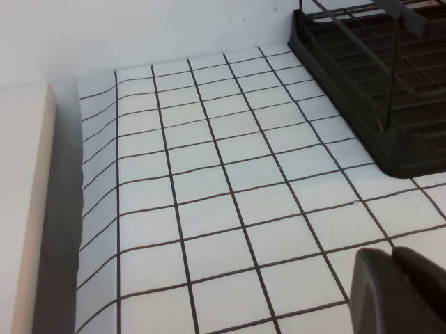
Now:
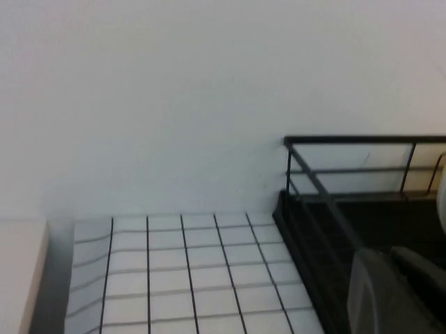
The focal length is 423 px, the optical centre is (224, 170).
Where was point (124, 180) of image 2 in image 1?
[117, 24]
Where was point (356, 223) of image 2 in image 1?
[382, 33]
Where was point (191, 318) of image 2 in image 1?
[210, 140]
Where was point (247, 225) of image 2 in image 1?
[260, 57]
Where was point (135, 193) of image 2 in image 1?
[133, 39]
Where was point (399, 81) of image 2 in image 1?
out of view
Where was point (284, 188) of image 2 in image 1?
[297, 8]
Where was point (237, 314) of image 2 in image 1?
[257, 130]
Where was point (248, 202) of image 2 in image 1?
[259, 33]
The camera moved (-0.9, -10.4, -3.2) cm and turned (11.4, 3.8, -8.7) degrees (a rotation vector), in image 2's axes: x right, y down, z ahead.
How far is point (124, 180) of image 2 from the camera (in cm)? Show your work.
Same point in image 1: (117, 24)
Lens distortion: small
Corrected for the turn = (117, 24) rotated by (-11.4, -3.8, 8.7) degrees = (109, 95)
Shift in y = 95 - 180 = -85 px
Pixels from centre = 95 - 170 = -75 px
Depth = (focal length * move down - pixels from centre * move ahead) / shift = (423 * (-10.4) - (-75) * (-3.2)) / (-85) = (-4399.2 - 240) / (-85) = -4639.2 / (-85) = 54.6 cm
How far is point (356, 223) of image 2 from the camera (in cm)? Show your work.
Same point in image 1: (382, 33)
Lens distortion: small
Corrected for the turn = (382, 33) rotated by (-11.4, -3.8, 8.7) degrees = (357, 145)
Shift in y = 145 - 223 = -78 px
Pixels from centre = 145 - 170 = -25 px
Depth = (focal length * move down - pixels from centre * move ahead) / shift = (423 * (-10.4) - (-25) * (-3.2)) / (-78) = (-4399.2 - 80) / (-78) = -4479.2 / (-78) = 57.4 cm
